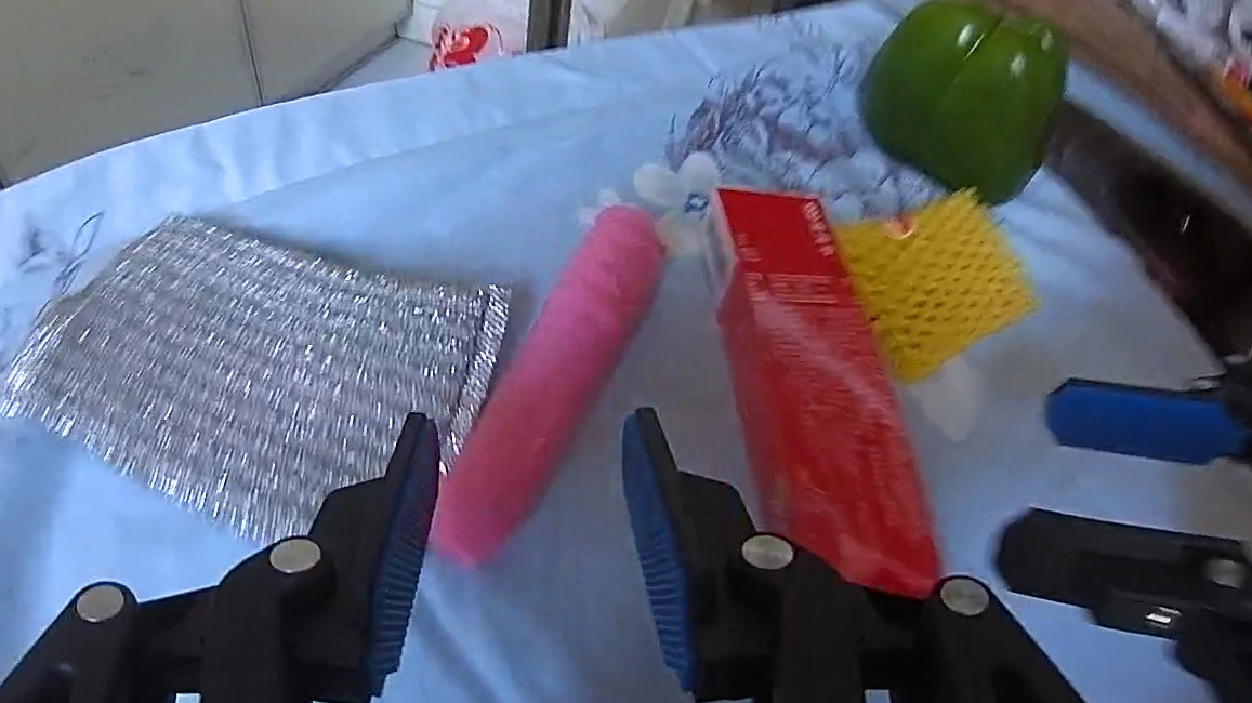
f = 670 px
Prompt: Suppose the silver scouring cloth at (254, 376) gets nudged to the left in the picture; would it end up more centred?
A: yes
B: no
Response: B

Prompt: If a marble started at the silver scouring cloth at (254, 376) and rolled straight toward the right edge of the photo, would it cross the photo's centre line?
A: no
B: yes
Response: B

